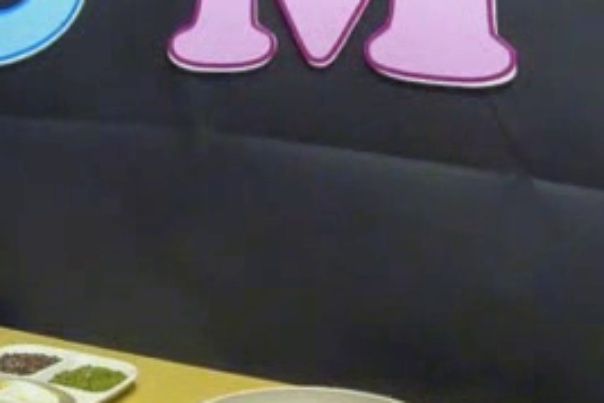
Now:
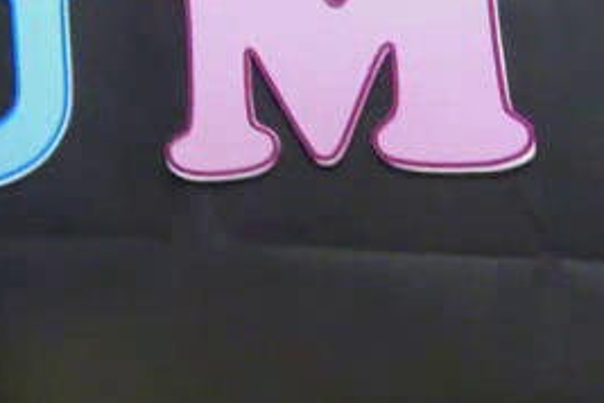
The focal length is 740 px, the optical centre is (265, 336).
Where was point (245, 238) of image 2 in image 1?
[231, 131]
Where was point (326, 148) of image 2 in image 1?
[320, 51]
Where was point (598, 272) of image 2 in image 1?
[564, 192]
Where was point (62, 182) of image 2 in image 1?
[64, 66]
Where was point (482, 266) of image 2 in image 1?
[455, 174]
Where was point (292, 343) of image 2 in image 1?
[262, 234]
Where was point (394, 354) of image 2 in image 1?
[360, 252]
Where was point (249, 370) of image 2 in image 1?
[216, 259]
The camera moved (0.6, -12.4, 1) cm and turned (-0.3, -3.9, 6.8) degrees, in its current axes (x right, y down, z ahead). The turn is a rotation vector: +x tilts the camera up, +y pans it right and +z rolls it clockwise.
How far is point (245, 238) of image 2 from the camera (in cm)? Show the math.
In image 1: (231, 131)
Lens distortion: too large to triangulate
Depth: about 67.7 cm
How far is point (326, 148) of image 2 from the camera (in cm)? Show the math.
In image 1: (320, 51)
Lens distortion: too large to triangulate
Depth: about 62.9 cm
